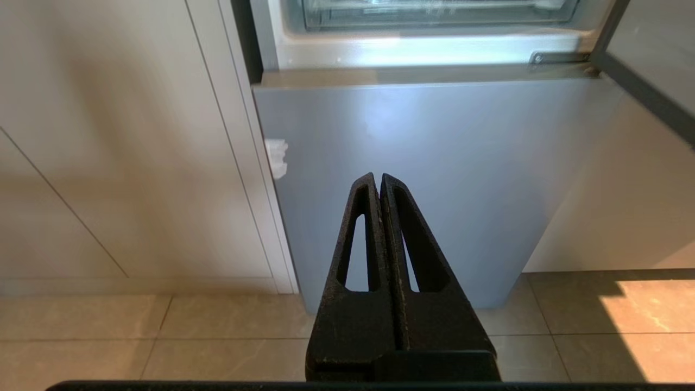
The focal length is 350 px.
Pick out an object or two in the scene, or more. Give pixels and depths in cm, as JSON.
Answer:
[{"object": "floor", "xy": [136, 336], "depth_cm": 109.2}]

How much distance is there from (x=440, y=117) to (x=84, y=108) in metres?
0.676

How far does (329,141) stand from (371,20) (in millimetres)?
216

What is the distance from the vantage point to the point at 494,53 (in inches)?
24.05

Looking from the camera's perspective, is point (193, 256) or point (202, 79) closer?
point (202, 79)

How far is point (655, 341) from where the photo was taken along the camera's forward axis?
1032mm

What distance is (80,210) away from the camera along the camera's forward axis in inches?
35.31

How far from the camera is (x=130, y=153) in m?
0.773

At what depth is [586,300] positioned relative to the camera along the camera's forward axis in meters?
1.129

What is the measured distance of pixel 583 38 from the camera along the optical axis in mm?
600

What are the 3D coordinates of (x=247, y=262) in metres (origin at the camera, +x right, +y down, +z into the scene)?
(-0.301, 0.206, 1.055)

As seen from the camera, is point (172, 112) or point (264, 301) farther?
point (264, 301)

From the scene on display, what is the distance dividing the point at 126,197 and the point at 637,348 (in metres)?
1.433

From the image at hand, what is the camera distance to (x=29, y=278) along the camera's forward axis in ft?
3.637

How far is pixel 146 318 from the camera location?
3.715ft

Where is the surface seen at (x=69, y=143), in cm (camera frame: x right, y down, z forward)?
(-59.1, -10.0, 75.4)

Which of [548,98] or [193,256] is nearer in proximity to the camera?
[548,98]

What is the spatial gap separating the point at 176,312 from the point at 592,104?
122.7 centimetres
